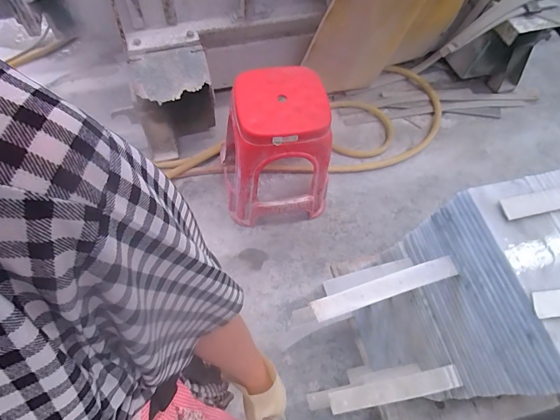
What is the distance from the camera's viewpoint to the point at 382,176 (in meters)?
1.59

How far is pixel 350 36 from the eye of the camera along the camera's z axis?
1.44 meters

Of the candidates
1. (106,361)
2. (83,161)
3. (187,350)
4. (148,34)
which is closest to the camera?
(83,161)

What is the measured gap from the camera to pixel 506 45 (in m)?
1.63

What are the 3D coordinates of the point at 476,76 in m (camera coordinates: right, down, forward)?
(1.034, -0.710, 1.895)

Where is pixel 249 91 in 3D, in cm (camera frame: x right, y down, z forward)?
(-10.0, -37.0, 106.8)

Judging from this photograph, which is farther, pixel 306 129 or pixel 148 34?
pixel 148 34

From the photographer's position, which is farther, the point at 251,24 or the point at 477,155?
the point at 477,155

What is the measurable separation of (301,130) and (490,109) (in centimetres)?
135.8

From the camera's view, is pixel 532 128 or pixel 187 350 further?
pixel 532 128

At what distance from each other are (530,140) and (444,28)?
27.56 inches

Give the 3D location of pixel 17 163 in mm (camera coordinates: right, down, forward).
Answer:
(-93, -16, 115)

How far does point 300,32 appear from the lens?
151.5 centimetres

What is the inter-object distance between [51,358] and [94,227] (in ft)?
0.22

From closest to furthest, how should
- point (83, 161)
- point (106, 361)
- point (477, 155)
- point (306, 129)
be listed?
point (83, 161) → point (106, 361) → point (306, 129) → point (477, 155)

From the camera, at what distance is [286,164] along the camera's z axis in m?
1.50

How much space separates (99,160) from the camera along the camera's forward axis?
0.14 metres

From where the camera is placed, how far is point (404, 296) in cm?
77.6

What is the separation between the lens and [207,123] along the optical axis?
145.3cm

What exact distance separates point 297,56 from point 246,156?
0.76 meters

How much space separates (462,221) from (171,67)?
1.07 m

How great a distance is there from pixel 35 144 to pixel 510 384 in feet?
2.23

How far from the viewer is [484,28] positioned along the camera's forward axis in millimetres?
1633
